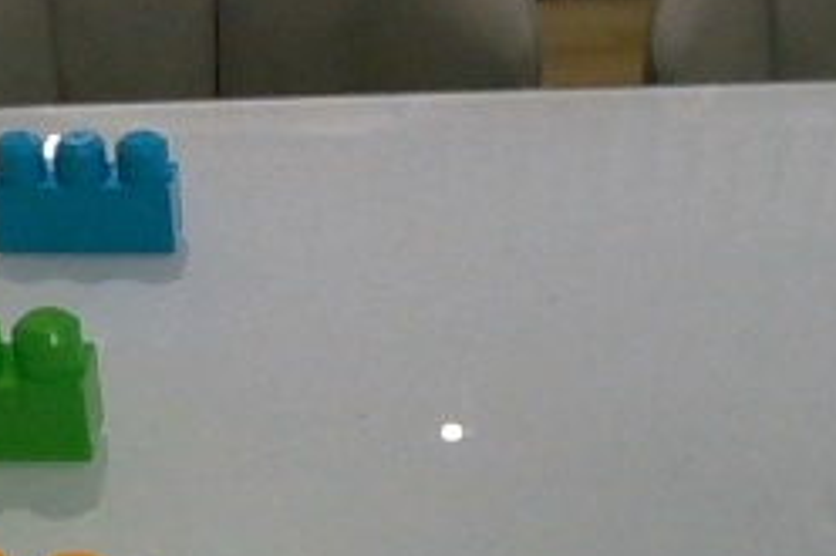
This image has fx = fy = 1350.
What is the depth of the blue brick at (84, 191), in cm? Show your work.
True size ~ 6.2 cm
Edges: (84, 133), (84, 251)
Size in the image = 251 - 133 = 118 px
Distance = focal length * true size / size in the image = 1350 * 6.2 / 118 = 70.9 cm
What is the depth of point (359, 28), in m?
1.053
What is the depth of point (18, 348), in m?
0.537
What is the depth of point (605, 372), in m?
0.605
